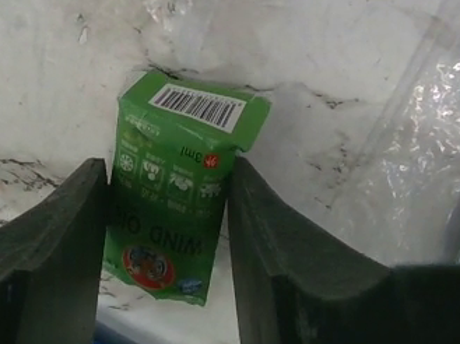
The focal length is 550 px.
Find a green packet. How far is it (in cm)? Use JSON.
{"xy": [182, 130], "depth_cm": 12.7}
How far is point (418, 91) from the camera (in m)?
0.134
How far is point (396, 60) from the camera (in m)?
0.132
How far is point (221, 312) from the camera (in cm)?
17.1
